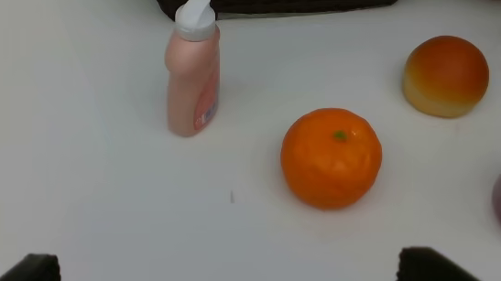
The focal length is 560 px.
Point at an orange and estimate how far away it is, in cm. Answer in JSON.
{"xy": [331, 150], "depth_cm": 38.5}
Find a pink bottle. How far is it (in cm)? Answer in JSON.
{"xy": [192, 54], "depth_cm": 38.9}
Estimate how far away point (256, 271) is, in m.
0.384
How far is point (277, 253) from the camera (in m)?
0.393
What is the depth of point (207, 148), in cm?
44.6
